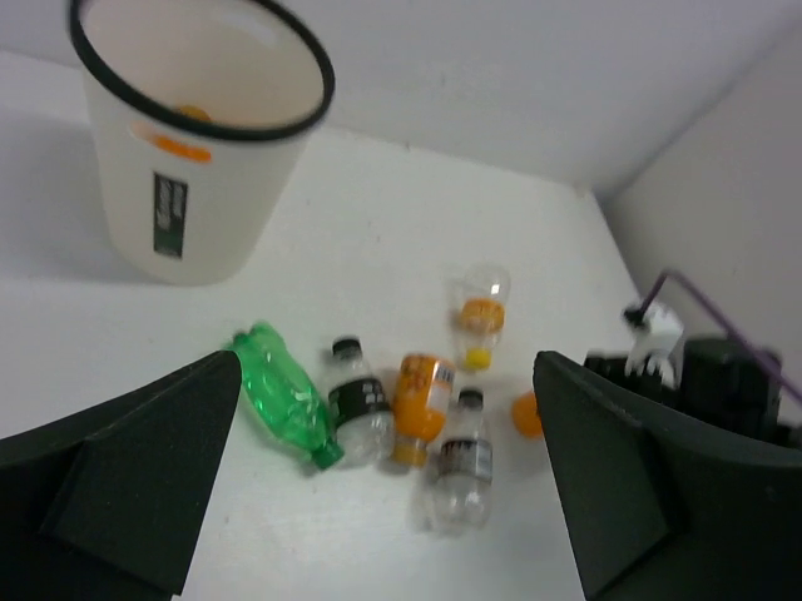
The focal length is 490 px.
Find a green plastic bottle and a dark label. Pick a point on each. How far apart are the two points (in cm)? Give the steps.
Green plastic bottle: at (282, 393), depth ≈ 47.6 cm
Dark label: at (360, 397), depth ≈ 49.4 cm
Difference across the image ≈ 7.4 cm
Depth difference = 49.4 - 47.6 = 1.8 cm
Distance = √(difference across the image² + depth difference²) = √(7.4² + 1.8²) = 7.6 cm
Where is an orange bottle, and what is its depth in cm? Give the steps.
Position in the image: (424, 387)
Edge pixels: (408, 465), (430, 356)
Size in pixels = √((430 - 408)² + (465 - 356)²) = 111 px
Physical size ≈ 11.8 cm
Distance from the camera = focal length · physical size / size in pixels = 490 · 11.8 / 111 = 52.1 cm
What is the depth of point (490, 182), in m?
0.87
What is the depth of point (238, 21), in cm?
43.6
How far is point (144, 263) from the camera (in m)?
0.49
